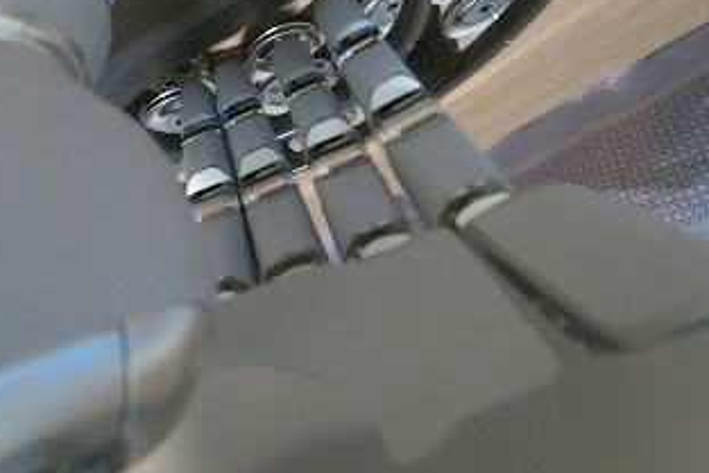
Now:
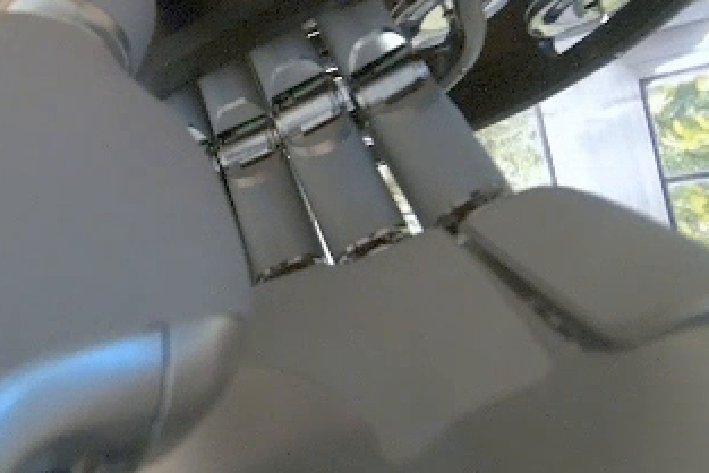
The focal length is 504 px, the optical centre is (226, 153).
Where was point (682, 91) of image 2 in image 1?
out of view
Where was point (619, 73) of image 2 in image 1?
out of view
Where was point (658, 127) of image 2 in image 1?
out of view
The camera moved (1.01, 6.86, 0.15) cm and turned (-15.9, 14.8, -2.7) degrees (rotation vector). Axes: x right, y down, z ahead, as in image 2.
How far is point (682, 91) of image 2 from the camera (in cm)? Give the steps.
In image 1: out of view, so can't triangulate
Depth by eye ≈ 35.8 cm
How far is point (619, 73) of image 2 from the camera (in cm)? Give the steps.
In image 1: out of view, so can't triangulate
Depth by eye ≈ 37.5 cm
